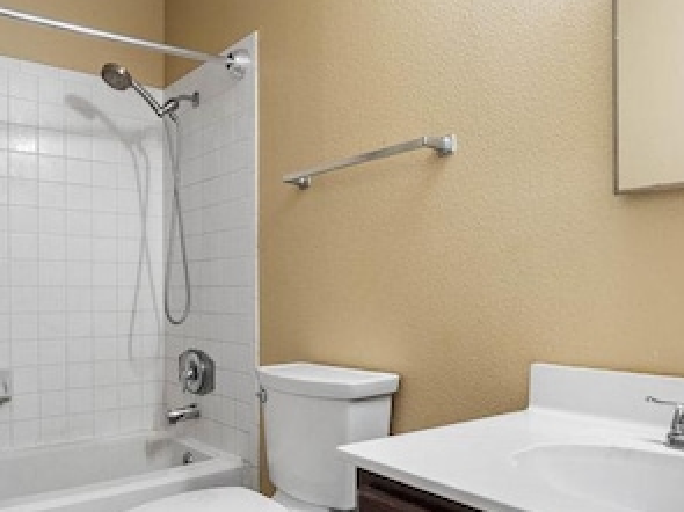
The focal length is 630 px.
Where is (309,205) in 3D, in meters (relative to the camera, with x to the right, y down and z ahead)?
(-0.10, -0.16, 1.99)

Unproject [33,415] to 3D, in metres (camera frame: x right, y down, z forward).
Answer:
(-1.23, 0.64, 2.45)

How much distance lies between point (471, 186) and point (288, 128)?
0.81 metres

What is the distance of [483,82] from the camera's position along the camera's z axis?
1.49 metres

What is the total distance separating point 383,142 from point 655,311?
0.85 m

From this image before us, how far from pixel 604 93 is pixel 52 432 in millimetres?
2328

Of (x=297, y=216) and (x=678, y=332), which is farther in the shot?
(x=297, y=216)

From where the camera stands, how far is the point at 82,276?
2.62 m

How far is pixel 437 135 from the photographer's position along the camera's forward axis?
62.4 inches

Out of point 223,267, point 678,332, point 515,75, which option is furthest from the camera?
point 223,267

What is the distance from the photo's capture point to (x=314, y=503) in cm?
163

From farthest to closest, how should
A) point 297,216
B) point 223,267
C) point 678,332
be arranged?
point 223,267
point 297,216
point 678,332

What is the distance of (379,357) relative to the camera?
172cm

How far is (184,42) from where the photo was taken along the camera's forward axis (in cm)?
276

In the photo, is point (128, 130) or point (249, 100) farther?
point (128, 130)

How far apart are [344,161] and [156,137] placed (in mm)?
1418

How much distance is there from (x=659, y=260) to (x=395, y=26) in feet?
3.11

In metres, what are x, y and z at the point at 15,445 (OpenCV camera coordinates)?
(-1.29, 0.75, 2.40)

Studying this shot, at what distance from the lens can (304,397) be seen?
164cm

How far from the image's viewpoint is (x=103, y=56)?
2.74m

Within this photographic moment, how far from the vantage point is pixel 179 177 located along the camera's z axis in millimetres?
2747

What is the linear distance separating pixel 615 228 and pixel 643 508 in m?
0.52
